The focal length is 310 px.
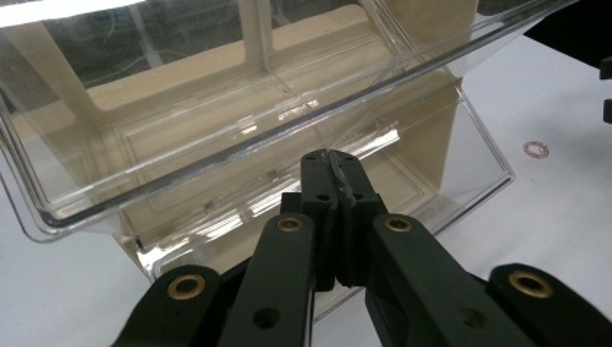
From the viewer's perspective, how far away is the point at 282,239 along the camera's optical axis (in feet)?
0.227

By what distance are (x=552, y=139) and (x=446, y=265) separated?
1.374 ft

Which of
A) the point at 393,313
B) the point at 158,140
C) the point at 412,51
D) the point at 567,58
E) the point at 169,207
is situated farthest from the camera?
the point at 567,58

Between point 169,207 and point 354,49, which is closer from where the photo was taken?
point 169,207

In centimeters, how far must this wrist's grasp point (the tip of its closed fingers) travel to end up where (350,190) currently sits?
2.5

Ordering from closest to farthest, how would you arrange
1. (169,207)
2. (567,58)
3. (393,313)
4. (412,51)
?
(393,313) → (169,207) → (412,51) → (567,58)

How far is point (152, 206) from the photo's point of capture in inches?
6.33

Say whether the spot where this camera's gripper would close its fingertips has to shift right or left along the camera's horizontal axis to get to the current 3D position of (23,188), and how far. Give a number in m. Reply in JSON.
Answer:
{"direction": "left", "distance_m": 0.083}

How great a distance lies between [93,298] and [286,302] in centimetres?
29.6

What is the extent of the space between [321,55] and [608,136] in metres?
0.381

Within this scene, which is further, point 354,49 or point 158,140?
point 354,49

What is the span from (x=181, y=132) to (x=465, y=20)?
21.3 cm

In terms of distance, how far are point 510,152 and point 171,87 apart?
1.192 feet

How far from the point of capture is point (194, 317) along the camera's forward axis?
52mm

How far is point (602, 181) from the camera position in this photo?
0.335 m

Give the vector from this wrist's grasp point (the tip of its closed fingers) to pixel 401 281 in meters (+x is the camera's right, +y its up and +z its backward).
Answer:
(0.008, -0.014, 0.053)

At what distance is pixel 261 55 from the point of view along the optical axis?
0.238m

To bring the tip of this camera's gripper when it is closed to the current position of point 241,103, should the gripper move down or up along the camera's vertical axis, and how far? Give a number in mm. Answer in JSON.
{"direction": "up", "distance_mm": 57}

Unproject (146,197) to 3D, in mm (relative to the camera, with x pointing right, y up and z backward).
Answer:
(-46, -7, -90)

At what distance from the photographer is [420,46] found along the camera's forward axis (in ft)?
0.831

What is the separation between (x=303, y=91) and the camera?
0.229 m

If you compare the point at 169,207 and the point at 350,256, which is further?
the point at 169,207

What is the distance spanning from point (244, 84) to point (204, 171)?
0.508 feet

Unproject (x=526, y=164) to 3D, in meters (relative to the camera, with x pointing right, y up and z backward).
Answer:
(0.250, 0.010, -0.350)

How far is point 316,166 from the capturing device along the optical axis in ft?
0.347

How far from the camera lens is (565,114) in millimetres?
403

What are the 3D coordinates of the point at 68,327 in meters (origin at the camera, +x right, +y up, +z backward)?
(-0.195, -0.128, -0.256)
